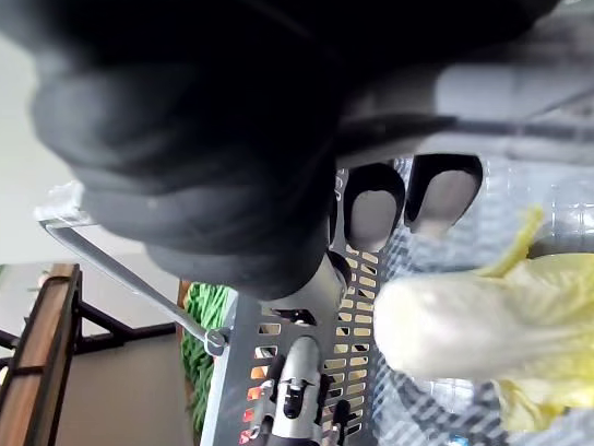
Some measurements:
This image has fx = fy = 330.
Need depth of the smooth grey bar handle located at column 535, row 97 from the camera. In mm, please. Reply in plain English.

Seen from the camera, the smooth grey bar handle located at column 535, row 97 lies at a depth of 68 mm.

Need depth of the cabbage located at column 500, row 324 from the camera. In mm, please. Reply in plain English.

Seen from the camera, the cabbage located at column 500, row 324 lies at a depth of 232 mm.

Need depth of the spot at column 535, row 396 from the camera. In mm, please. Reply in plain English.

Seen from the camera, the spot at column 535, row 396 lies at a depth of 232 mm.

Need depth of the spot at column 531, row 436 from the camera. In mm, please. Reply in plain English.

Seen from the camera, the spot at column 531, row 436 lies at a depth of 247 mm.

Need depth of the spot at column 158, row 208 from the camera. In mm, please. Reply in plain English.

Seen from the camera, the spot at column 158, row 208 lies at a depth of 60 mm.

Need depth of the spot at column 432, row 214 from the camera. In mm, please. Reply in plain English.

Seen from the camera, the spot at column 432, row 214 lies at a depth of 108 mm.

